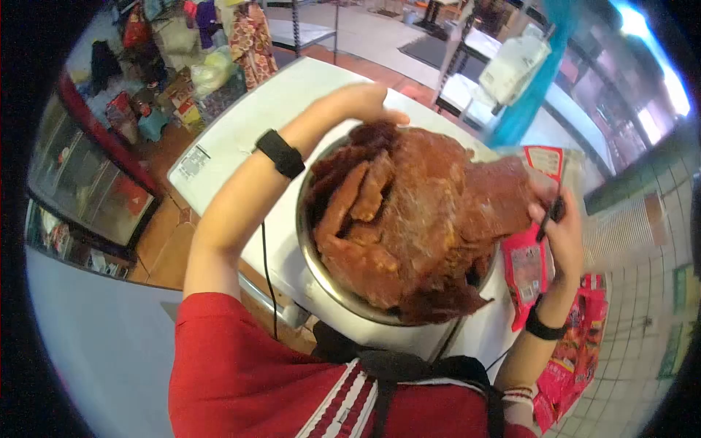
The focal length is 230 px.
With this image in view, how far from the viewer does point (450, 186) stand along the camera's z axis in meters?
0.26

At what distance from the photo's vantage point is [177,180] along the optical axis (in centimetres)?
46.2

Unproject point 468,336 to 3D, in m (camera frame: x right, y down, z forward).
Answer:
(0.232, 0.254, 0.431)

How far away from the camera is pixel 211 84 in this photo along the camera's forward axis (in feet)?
3.50

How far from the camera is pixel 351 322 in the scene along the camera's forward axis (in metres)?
0.42

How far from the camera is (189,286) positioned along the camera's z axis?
0.17 m

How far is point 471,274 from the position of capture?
1.065ft

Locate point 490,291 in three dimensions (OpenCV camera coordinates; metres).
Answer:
(0.305, 0.164, 0.476)

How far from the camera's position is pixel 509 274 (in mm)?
468

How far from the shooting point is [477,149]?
638 mm

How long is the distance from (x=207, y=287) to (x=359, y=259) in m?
0.17

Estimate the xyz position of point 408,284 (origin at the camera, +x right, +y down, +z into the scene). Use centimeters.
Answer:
(5.3, 7.5, 27.8)

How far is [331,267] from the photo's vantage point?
313 millimetres

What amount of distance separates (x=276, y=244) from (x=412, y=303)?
28.9 centimetres
